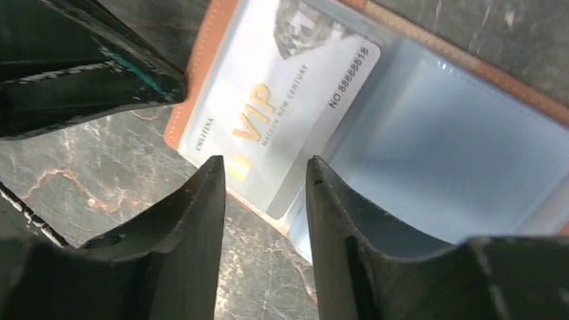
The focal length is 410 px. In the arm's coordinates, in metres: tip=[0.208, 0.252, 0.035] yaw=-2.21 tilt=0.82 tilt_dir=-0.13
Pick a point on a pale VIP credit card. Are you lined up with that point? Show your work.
Pale VIP credit card: at (295, 63)
Going straight down, the gripper lands at: (295, 145)
Error right in the picture ≈ 0.001 m
Error up in the picture ≈ 0.034 m
Picture right, in the arm's axes = (cos(yaw), sin(yaw)) = (cos(-2.21), sin(-2.21)) = (-0.597, -0.803)
Picture up, in the arm's axes = (-sin(yaw), cos(yaw)) = (0.803, -0.597)
Move = error right · picture right + error up · picture up = 0.001 · (-0.597, -0.803) + 0.034 · (0.803, -0.597) = (0.027, -0.021) m
New position = tip + move = (0.208, 0.252) + (0.027, -0.021) = (0.235, 0.231) m
Length of the move = √(0.027² + (-0.021)²) = 0.034 m
Lined up (within 0.02 m)? 0.034 ≥ 0.02, so no
